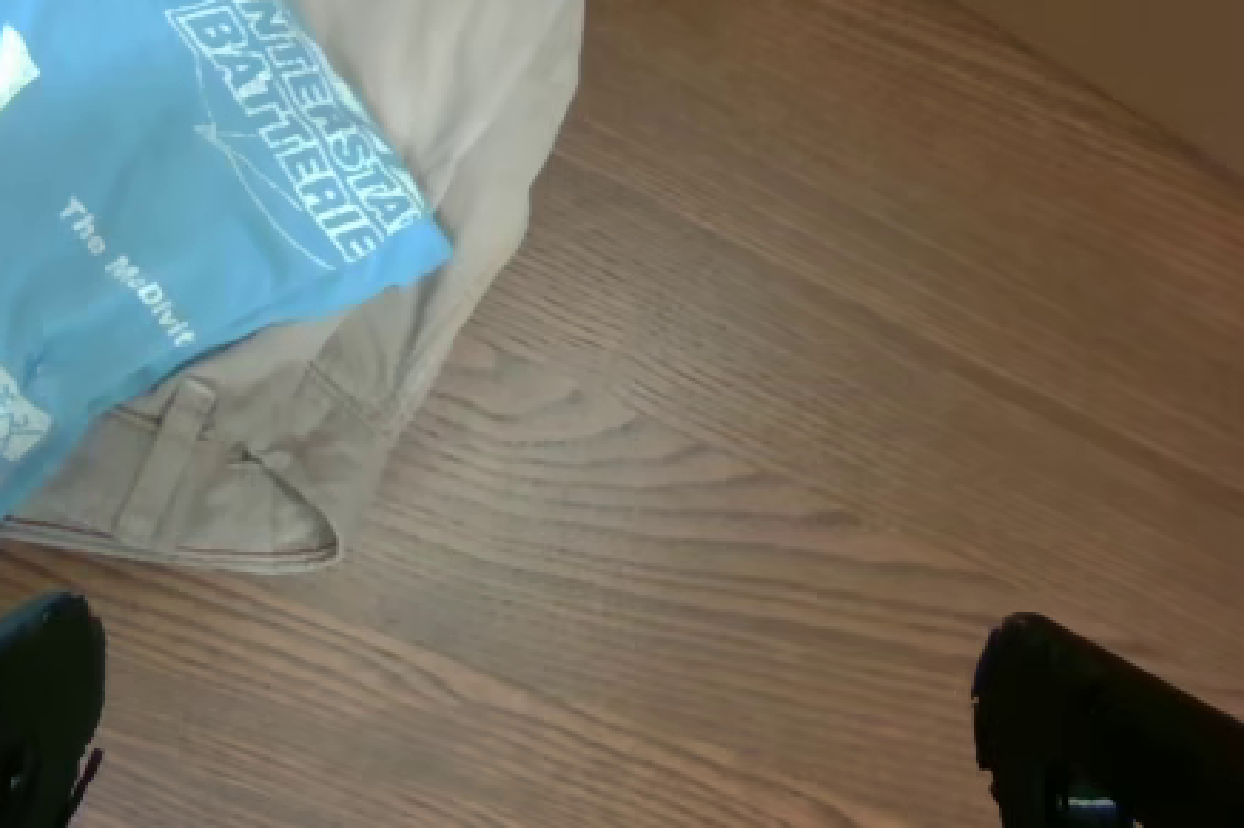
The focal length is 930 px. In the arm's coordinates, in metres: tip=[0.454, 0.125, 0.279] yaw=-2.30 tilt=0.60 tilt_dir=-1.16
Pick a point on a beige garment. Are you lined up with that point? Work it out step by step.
Beige garment: at (217, 476)
Going straight down, the gripper lands at: (355, 471)
Offset right in the image ≈ -0.045 m
Offset up in the image ≈ 0.000 m
Image right, in the arm's axes = (cos(yaw), sin(yaw)) = (cos(-2.30), sin(-2.30)) = (-0.666, -0.746)
Image up, in the arm's axes = (-sin(yaw), cos(yaw)) = (0.746, -0.666)
Move = offset right * image right + offset up * image up = -0.045 * (-0.666, -0.746) + 0.000 * (0.746, -0.666) = (0.030, 0.034) m
New position = tip + move = (0.454, 0.125) + (0.030, 0.034) = (0.484, 0.159) m
Length of the move = sqrt(0.030^2 + 0.034^2) = 0.045 m
Lined up (within 0.02 m)? 0.045 >= 0.02, so no
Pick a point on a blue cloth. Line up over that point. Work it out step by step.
Blue cloth: at (15, 163)
Going straight down, the gripper lands at: (355, 471)
Offset right in the image ≈ -0.101 m
Offset up in the image ≈ 0.091 m
Image right, in the arm's axes = (cos(yaw), sin(yaw)) = (cos(-2.30), sin(-2.30)) = (-0.666, -0.746)
Image up, in the arm's axes = (-sin(yaw), cos(yaw)) = (0.746, -0.666)
Move = offset right * image right + offset up * image up = -0.101 * (-0.666, -0.746) + 0.091 * (0.746, -0.666) = (0.135, 0.015) m
New position = tip + move = (0.454, 0.125) + (0.135, 0.015) = (0.589, 0.140) m
Length of the move = sqrt(0.135^2 + 0.015^2) = 0.136 m
Lined up to begin with (within 0.02 m)? 0.136 >= 0.02, so no
